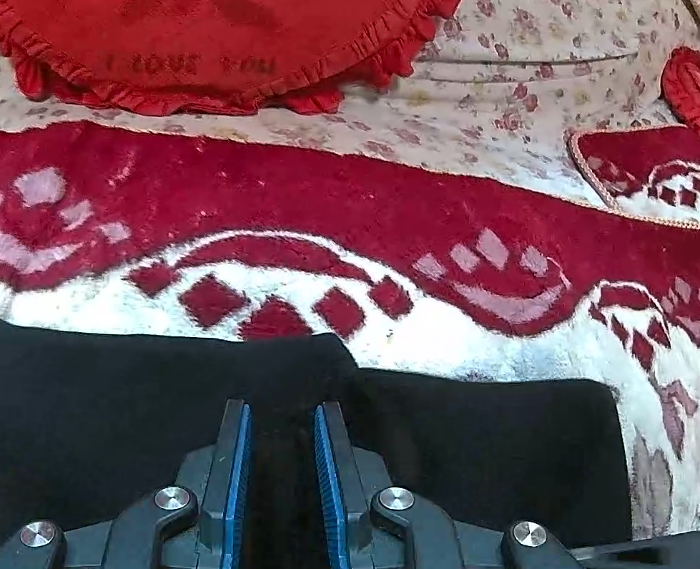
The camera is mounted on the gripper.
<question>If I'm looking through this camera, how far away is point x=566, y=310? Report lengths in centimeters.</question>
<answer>25.8</answer>
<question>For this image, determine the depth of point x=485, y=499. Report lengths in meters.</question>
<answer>0.137</answer>
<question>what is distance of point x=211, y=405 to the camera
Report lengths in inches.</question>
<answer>5.4</answer>
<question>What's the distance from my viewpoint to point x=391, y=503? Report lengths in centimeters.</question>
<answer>7.7</answer>
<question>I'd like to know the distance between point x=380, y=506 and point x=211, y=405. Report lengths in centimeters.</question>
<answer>8.1</answer>
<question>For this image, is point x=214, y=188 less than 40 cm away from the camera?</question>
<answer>yep</answer>
